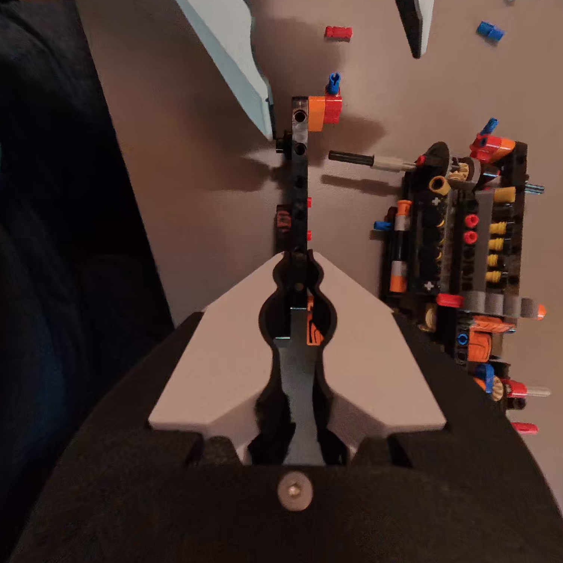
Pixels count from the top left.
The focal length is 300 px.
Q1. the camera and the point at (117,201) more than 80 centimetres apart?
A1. no

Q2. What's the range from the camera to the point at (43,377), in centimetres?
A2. around 19.4 centimetres

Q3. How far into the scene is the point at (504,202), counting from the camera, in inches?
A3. around 5.5 inches

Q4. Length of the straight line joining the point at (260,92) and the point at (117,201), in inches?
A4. around 9.0 inches

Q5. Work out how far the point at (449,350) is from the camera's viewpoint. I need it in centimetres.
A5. around 13.9 centimetres

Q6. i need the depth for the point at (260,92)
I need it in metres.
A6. around 0.127 metres

